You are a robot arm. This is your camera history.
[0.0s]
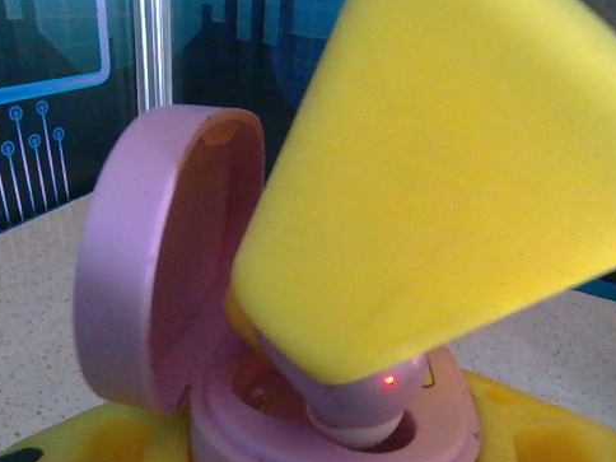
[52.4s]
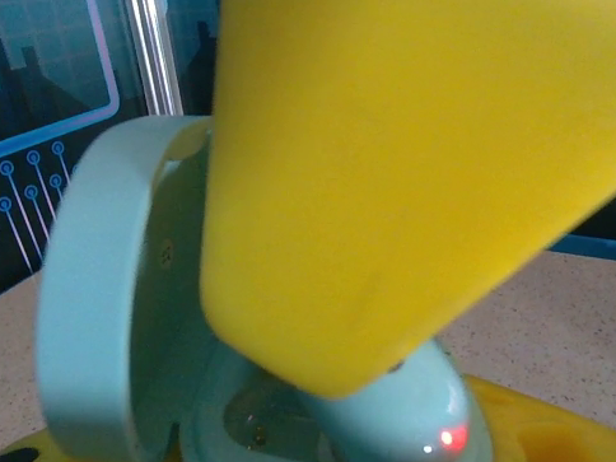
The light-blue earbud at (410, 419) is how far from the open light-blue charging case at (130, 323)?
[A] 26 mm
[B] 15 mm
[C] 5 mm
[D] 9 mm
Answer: [A] 26 mm
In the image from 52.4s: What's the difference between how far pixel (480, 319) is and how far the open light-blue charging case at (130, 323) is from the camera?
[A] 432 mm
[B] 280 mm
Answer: [A] 432 mm
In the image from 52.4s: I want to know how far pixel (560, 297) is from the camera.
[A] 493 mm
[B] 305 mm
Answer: [A] 493 mm
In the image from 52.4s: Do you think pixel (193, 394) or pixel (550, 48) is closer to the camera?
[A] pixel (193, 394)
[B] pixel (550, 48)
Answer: [B] pixel (550, 48)
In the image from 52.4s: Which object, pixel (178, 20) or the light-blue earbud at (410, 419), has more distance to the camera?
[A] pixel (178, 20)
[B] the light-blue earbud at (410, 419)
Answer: [A] pixel (178, 20)
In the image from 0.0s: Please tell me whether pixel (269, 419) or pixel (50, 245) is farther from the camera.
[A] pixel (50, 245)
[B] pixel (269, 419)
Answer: [A] pixel (50, 245)
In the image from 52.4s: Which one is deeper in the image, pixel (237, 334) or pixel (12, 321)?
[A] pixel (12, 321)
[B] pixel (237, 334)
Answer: [A] pixel (12, 321)
